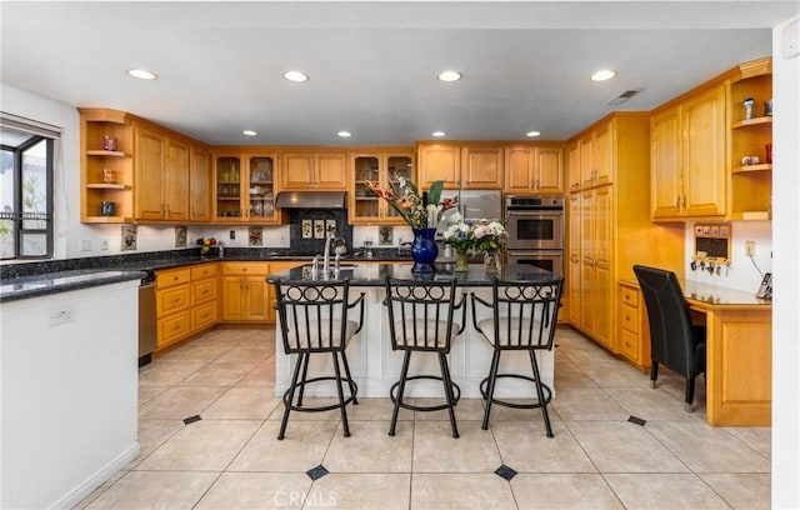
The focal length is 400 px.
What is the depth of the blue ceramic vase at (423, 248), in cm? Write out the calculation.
Edge pixels: (422, 227), (426, 274)
Physical size ≈ 38.7 cm
Size in pixels = √((426 − 422)² + (274 − 227)²) = 47 px
Distance from the camera = focal length × physical size / size in pixels = 400 × 38.7 / 47 = 329.4 cm
